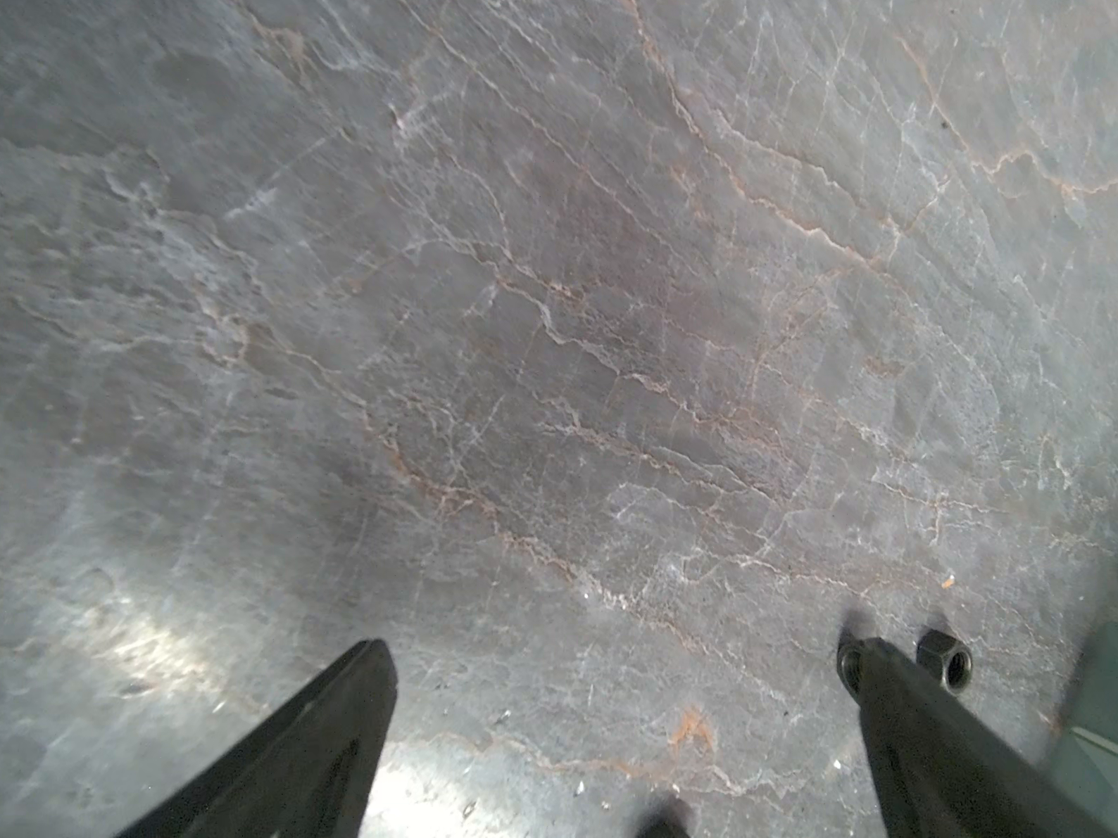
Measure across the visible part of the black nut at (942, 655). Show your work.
True span ~ 2.6 cm
Opposite edges: (922, 638), (970, 679)
Span in the image = sqrt((970 - 922)**2 + (679 - 638)**2) = 63 px
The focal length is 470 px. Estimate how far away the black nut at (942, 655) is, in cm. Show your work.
Depth = focal length * true span / span in the image = 470 * 2.6 / 63 = 19.4 cm
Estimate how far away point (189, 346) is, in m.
0.106
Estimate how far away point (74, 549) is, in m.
0.098
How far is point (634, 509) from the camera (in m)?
0.151
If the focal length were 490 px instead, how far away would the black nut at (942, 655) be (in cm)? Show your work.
Depth = focal length * true span / span in the image = 490 * 2.6 / 63 = 20.2 cm
